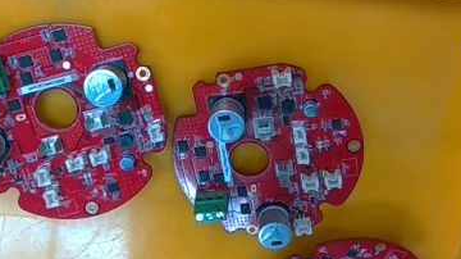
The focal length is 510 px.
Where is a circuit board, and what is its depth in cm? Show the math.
Position in the image: (117, 108)
Opposite edges: (52, 25), (68, 218)
Span in the image = sqrt((68 - 52)**2 + (218 - 25)**2) = 194 px
Actual span ~ 9.4 cm
Depth = focal length * actual span / span in the image = 510 * 9.4 / 194 = 24.7 cm
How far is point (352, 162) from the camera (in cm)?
24.2
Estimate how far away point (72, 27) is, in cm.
21.8
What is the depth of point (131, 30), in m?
0.22
